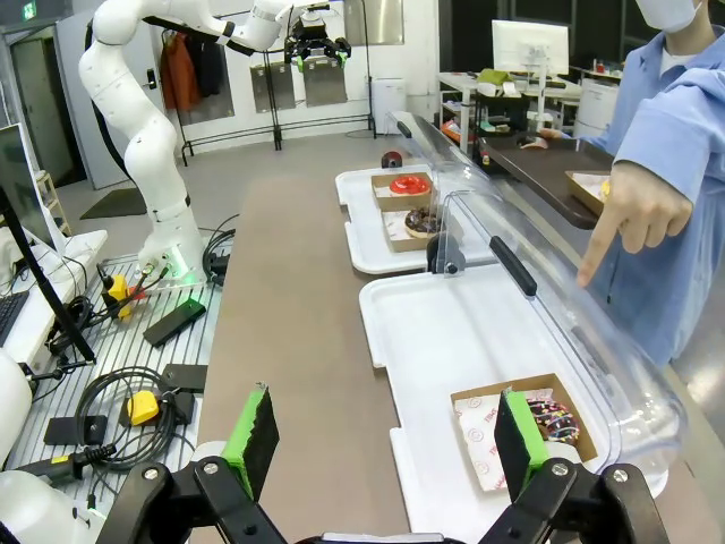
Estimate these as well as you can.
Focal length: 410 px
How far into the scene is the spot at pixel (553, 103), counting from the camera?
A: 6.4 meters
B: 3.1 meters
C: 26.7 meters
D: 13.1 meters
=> B
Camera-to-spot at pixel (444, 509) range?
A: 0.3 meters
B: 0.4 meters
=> B
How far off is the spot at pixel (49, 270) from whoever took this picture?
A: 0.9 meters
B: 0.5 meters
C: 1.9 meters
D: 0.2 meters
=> A
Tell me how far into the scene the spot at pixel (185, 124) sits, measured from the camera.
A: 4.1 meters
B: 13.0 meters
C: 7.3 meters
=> A
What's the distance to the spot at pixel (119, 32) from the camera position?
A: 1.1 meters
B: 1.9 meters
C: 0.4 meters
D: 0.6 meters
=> D
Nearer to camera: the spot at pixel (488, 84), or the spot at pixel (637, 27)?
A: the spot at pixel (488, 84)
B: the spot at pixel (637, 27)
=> A
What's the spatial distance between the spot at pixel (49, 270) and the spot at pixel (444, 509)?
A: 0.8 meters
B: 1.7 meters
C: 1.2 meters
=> C
